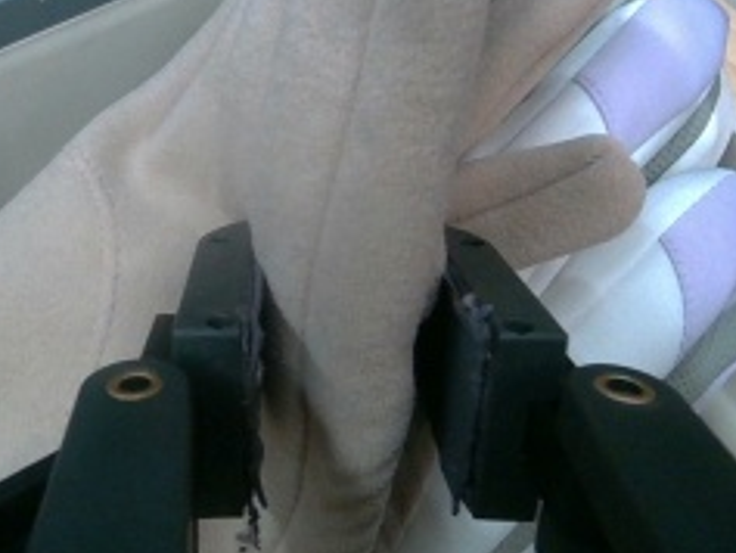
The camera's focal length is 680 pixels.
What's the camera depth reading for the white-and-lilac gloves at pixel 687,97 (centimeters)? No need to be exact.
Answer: 13 centimeters.
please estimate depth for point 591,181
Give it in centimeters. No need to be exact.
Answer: 10 centimeters.
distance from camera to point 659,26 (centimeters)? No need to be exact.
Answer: 13 centimeters.
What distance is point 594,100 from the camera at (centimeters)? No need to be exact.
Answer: 10 centimeters.
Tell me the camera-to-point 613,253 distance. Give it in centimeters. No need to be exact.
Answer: 10 centimeters.
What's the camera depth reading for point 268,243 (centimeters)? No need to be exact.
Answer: 9 centimeters.
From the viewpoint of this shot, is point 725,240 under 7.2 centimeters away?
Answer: Nope.
